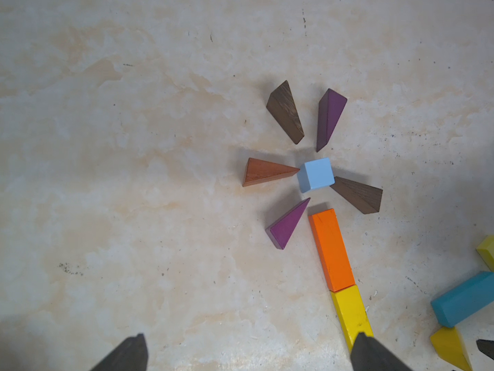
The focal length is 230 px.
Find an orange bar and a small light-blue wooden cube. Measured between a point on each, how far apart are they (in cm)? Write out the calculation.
Orange bar: pixel (337, 268), depth ≈ 27.1 cm
Small light-blue wooden cube: pixel (316, 175), depth ≈ 25.9 cm
Gap across the image ≈ 10.3 cm
Depth gap = 27.1 - 25.9 = 1.2 cm
Total distance = √(gap across the image² + depth gap²) = √(10.3² + 1.2²) = 10.4 cm
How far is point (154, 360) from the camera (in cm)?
25.4
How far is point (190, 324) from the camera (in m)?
0.26
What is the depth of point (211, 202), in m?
0.27
